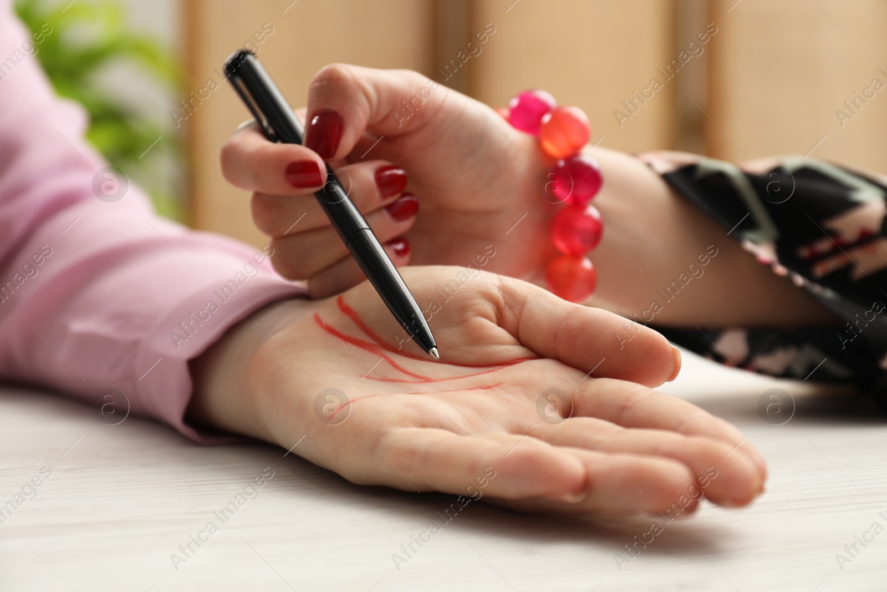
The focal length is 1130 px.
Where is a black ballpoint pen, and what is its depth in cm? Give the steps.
Position in the image: (329, 196)
Endpoints: (233, 55), (438, 359)
Size in pixels = sqrt((438 - 233)^2 + (359 - 55)^2) = 367 px
Physical size ≈ 12.1 cm
Depth = focal length * physical size / size in pixels = 1130 * 12.1 / 367 = 37.3 cm
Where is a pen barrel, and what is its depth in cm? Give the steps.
Position in the image: (390, 286)
Endpoints: (355, 232), (430, 348)
Size in pixels = sqrt((430 - 355)^2 + (348 - 232)^2) = 138 px
Physical size ≈ 4.2 cm
Depth = focal length * physical size / size in pixels = 1130 * 4.2 / 138 = 34.4 cm
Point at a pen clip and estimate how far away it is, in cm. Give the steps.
Position in the image: (254, 107)
Endpoints: (232, 74), (276, 141)
Size in pixels = sqrt((276 - 232)^2 + (141 - 74)^2) = 80 px
Physical size ≈ 2.9 cm
Depth = focal length * physical size / size in pixels = 1130 * 2.9 / 80 = 41.0 cm
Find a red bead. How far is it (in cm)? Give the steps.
Position in the image: (564, 131)
Endpoints: (545, 151), (584, 111)
Size in pixels = sqrt((584 - 545)^2 + (151 - 111)^2) = 56 px
Physical size ≈ 2.2 cm
Depth = focal length * physical size / size in pixels = 1130 * 2.2 / 56 = 44.4 cm
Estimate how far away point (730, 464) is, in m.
0.268
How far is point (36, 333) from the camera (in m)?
0.427
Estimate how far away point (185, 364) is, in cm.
36.5
